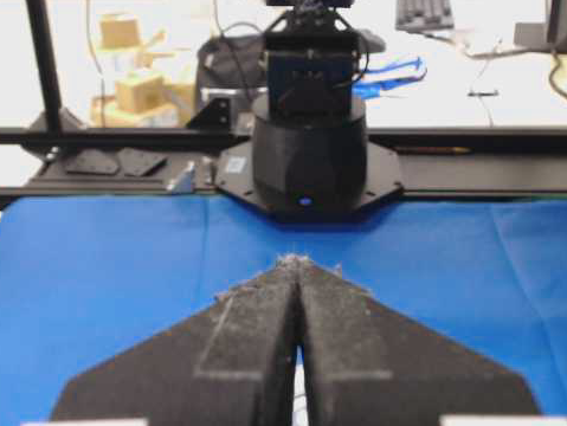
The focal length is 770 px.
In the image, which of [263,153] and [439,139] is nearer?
[263,153]

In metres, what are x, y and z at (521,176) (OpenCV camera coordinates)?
(0.269, -0.041, 0.867)

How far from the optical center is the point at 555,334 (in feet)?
1.967

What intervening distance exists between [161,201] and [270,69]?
7.22 inches

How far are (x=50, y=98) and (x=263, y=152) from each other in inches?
12.88

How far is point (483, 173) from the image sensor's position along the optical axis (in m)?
0.876

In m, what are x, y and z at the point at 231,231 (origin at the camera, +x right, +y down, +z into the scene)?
(-0.051, 0.018, 0.757)

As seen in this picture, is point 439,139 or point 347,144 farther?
point 439,139

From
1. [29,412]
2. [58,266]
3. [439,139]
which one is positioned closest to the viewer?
[29,412]

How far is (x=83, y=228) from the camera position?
767 mm

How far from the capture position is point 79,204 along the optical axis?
815 mm

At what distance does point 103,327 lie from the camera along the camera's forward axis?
62.0cm

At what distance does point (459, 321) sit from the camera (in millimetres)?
618

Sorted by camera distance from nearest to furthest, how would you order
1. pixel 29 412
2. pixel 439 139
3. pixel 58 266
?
pixel 29 412 < pixel 58 266 < pixel 439 139

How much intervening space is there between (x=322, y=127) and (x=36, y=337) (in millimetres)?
328

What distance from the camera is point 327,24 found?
731 mm

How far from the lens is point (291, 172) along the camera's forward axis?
77.2 cm

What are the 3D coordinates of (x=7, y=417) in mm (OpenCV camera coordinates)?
(-191, 141, 528)

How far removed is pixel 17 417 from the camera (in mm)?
528

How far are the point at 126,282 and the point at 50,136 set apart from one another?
14.08 inches

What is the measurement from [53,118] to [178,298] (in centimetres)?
41.4

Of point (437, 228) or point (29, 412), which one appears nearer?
point (29, 412)

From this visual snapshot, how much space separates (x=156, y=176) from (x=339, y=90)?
0.249m
